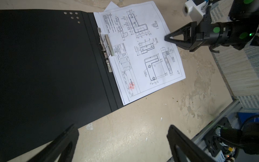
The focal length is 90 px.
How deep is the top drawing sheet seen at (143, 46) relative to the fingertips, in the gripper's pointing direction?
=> about 282 millimetres
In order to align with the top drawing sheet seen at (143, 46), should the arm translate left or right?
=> right
